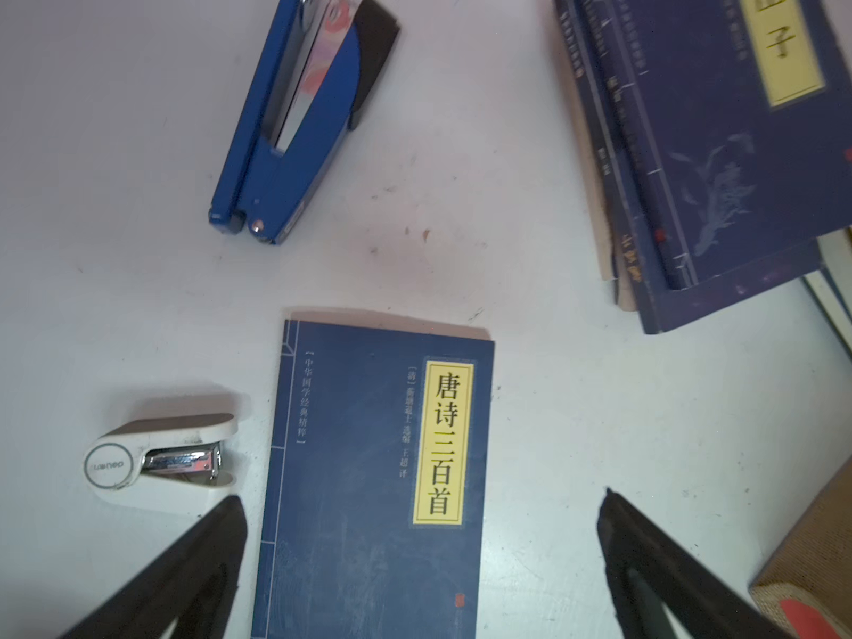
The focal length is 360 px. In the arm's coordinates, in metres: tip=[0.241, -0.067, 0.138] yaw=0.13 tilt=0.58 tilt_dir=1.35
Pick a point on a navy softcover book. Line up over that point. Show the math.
Navy softcover book: pixel (379, 440)
Where the gripper would land: (374, 418)
Offset right in the image ≈ 0.003 m
Offset up in the image ≈ -0.013 m
Image right, in the arm's axes = (cos(yaw), sin(yaw)) = (cos(0.13), sin(0.13)) = (0.992, 0.130)
Image up, in the arm's axes = (-sin(yaw), cos(yaw)) = (-0.130, 0.992)
Move = offset right · image right + offset up · image up = 0.003 · (0.992, 0.130) + (-0.013) · (-0.130, 0.992) = (0.005, -0.013) m
New position = tip + move = (0.241, -0.067) + (0.005, -0.013) = (0.246, -0.080) m
Distance to move = √(0.005² + (-0.013)²) = 0.014 m
Lined up to begin with (within 0.02 m)? 0.014 < 0.02, so yes
